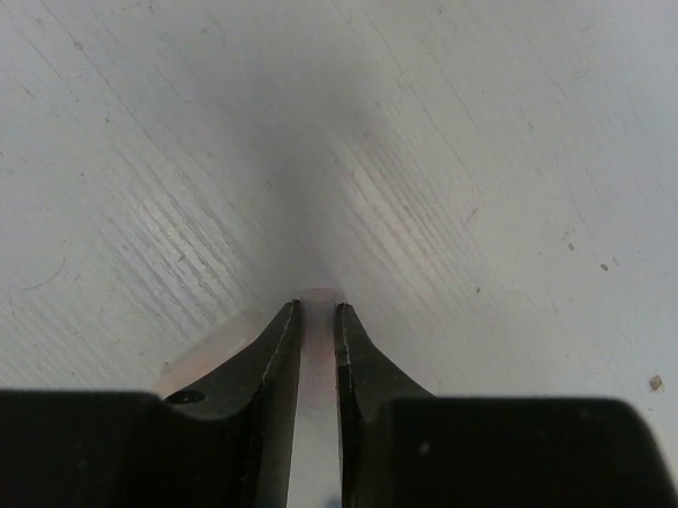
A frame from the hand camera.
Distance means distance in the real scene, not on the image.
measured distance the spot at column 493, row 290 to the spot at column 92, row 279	13.0 centimetres
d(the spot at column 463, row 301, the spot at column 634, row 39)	9.4 centimetres
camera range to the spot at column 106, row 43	12.3 centimetres
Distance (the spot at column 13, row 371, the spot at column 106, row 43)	10.8 centimetres
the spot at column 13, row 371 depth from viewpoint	14.6 centimetres
